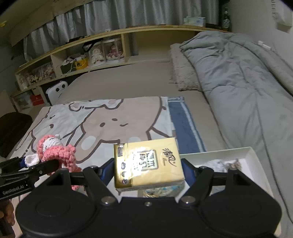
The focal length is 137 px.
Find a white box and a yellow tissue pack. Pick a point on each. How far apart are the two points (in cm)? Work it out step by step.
White box: pixel (250, 152), depth ≈ 30.0 cm
Yellow tissue pack: pixel (147, 163), depth ≈ 12.2 cm
Offset in the image plane ≈ 28.8 cm
Depth offset = 30.0 - 12.2 = 17.8 cm
Straight-line distance = sqrt(offset in the image plane^2 + depth offset^2) = sqrt(28.8^2 + 17.8^2) = 33.9 cm
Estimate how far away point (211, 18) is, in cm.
89.6
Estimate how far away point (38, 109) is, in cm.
112.8
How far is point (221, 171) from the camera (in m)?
0.276
